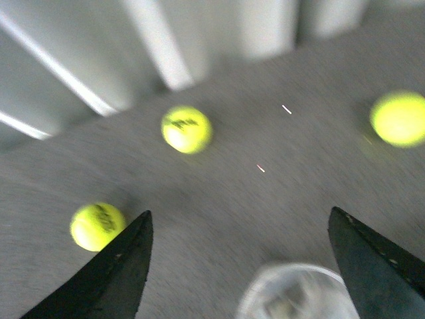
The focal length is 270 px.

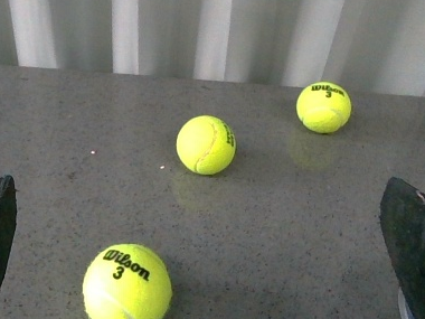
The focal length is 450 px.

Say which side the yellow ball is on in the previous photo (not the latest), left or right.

Left.

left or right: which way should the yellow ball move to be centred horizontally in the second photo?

Right.

